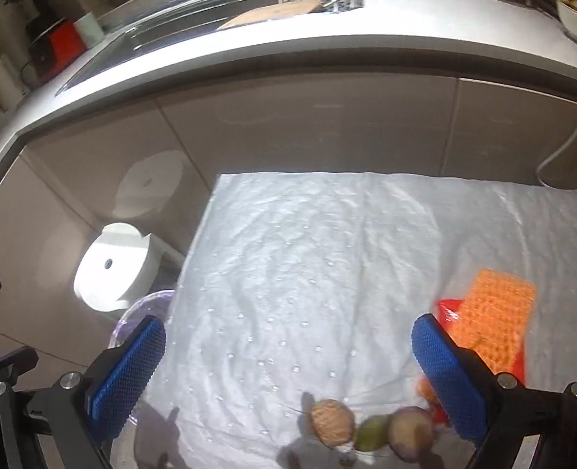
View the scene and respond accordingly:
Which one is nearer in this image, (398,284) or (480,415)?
(480,415)

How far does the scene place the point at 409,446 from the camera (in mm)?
178

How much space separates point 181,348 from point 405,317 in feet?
0.755

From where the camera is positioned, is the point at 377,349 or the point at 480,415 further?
the point at 377,349

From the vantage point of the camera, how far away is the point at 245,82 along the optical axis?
1.218ft

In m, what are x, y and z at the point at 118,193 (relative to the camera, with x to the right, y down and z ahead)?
(-0.444, -0.106, 0.689)

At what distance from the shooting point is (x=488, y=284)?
0.224 meters

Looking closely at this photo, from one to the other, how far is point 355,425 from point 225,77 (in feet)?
1.430

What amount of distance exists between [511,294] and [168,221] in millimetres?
775

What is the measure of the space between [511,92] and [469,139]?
0.333 ft

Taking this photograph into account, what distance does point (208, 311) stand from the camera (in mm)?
307

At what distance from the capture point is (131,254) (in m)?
0.752

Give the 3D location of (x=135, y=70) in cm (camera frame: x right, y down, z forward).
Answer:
(-24.4, -26.1, 38.2)

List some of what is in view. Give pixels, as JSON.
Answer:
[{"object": "net", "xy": [496, 320]}]

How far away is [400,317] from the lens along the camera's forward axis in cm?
26.1

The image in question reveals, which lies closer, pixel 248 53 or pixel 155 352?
pixel 155 352

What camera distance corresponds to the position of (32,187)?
1.970 feet

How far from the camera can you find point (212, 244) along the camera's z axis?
13.96 inches
